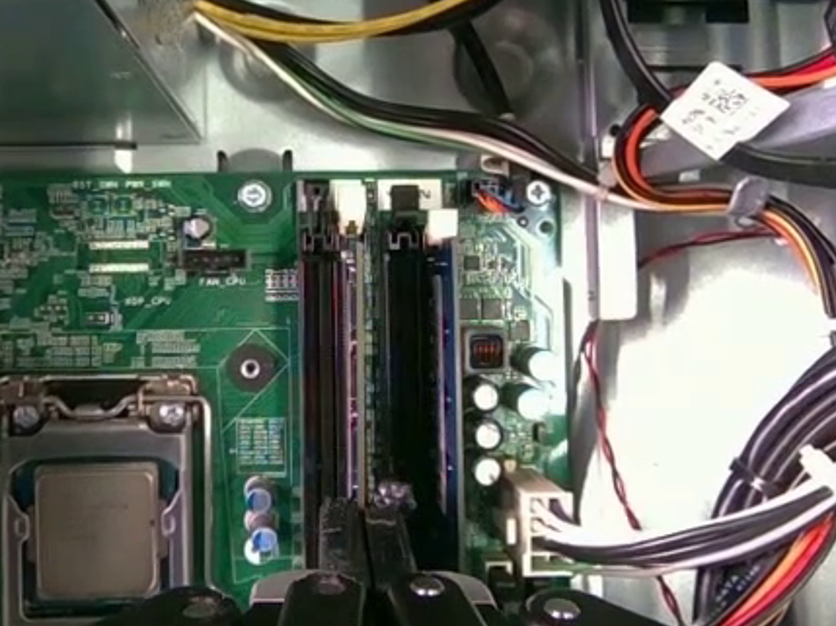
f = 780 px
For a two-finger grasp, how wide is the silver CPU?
Approx. 3.1 cm.
